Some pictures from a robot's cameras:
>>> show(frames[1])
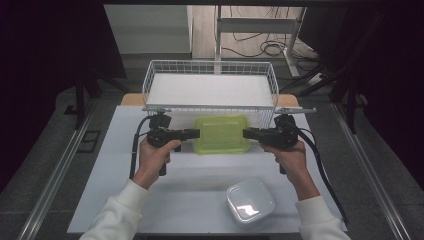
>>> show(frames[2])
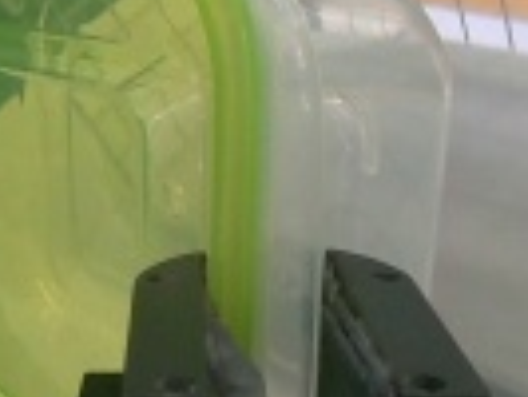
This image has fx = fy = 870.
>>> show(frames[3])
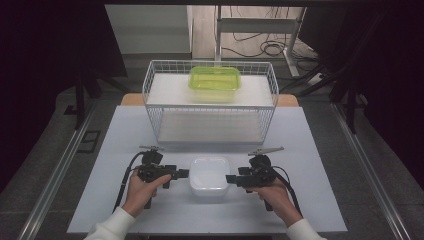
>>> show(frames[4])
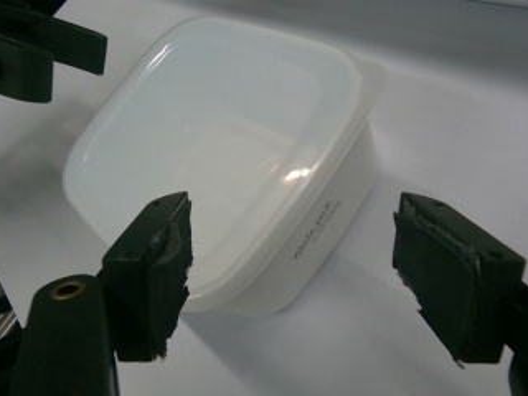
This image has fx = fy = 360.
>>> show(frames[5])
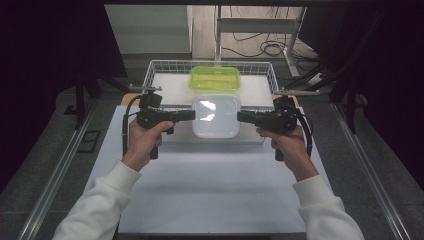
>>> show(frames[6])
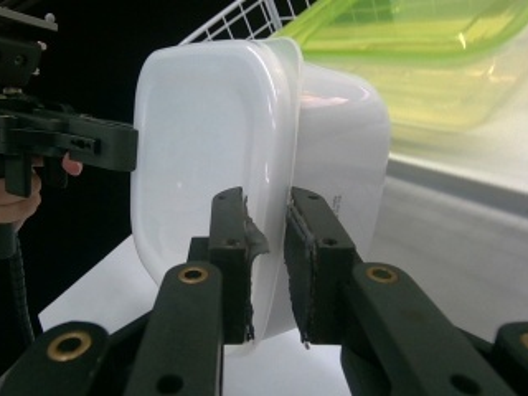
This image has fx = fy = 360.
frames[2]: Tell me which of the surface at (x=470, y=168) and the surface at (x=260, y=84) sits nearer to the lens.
Looks like the surface at (x=260, y=84).
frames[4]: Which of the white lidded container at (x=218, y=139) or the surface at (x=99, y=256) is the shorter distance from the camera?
The white lidded container at (x=218, y=139) is closest.
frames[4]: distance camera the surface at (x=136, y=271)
The camera is 7 centimetres from the surface at (x=136, y=271).
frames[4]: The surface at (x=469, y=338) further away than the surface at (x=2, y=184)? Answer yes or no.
no
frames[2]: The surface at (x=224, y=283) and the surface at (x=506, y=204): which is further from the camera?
The surface at (x=506, y=204), it's more distant.
